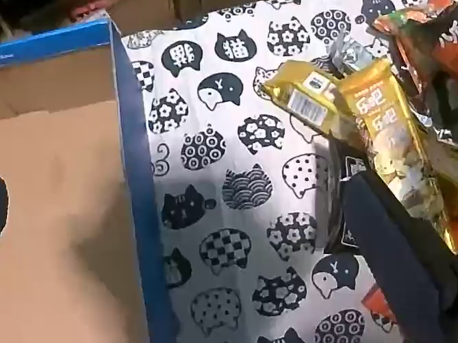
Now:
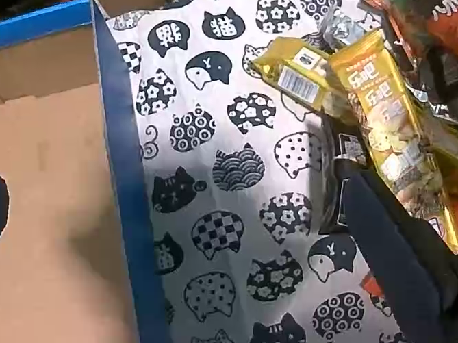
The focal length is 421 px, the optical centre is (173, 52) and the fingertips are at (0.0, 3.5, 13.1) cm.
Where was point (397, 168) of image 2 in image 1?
[400, 191]
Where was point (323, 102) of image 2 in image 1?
[331, 125]
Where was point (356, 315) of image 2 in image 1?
[356, 331]
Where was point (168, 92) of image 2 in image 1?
[180, 111]
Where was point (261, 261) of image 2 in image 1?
[266, 277]
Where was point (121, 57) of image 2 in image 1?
[135, 75]
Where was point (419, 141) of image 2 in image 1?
[422, 165]
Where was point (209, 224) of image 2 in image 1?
[218, 241]
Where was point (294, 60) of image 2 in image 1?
[303, 84]
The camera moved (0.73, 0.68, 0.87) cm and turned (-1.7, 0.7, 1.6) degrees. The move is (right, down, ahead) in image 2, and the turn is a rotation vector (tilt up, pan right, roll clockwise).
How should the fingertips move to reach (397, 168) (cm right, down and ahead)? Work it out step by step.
Same point in image 1: (400, 191)
Lens distortion: too large to triangulate
Depth by eye ≈ 24.1 cm
Right of the camera ≈ 14.7 cm
Down from the camera ≈ 7.7 cm
Offset = (right, down, depth) - fingertips = (14.7, 7.7, 24.1) - (0.0, 3.5, 13.1) = (14.7, 4.2, 11.0) cm
Is that point where the fingertips would close? no
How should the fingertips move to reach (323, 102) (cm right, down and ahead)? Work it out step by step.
Same point in image 1: (331, 125)
Lens distortion: too large to triangulate
Depth by eye ≈ 30.7 cm
Right of the camera ≈ 11.5 cm
Down from the camera ≈ 3.8 cm
Offset = (right, down, depth) - fingertips = (11.5, 3.8, 30.7) - (0.0, 3.5, 13.1) = (11.5, 0.3, 17.6) cm
Is that point where the fingertips would close? no
